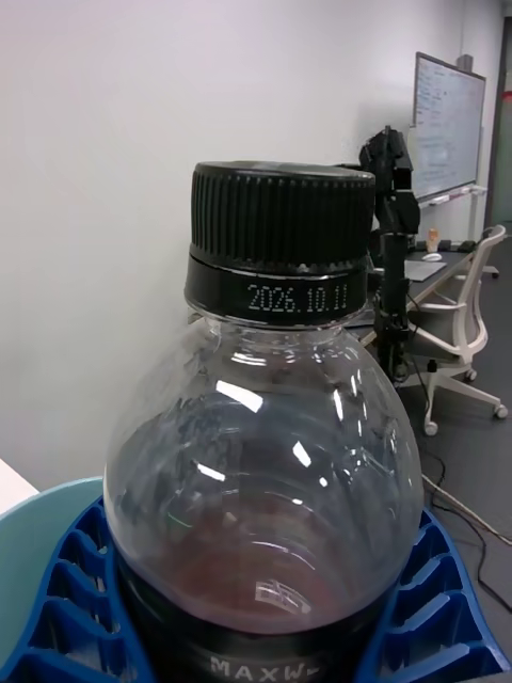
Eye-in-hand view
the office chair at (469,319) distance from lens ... 1.99 m.
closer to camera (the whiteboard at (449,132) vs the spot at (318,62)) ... The spot at (318,62).
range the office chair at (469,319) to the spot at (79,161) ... 1.79 m.
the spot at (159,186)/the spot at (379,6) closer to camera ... The spot at (159,186).
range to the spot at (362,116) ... 2.70 m.
